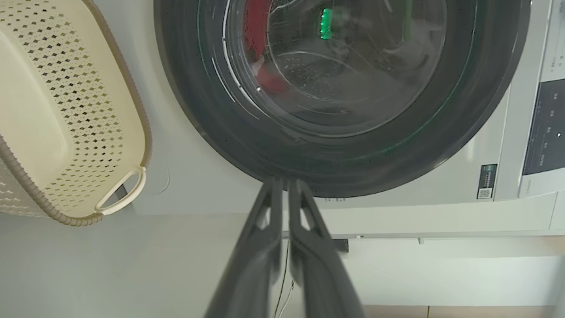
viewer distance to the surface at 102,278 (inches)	25
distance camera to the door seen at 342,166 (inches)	20
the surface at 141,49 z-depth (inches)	18
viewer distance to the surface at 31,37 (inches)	17
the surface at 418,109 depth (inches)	18
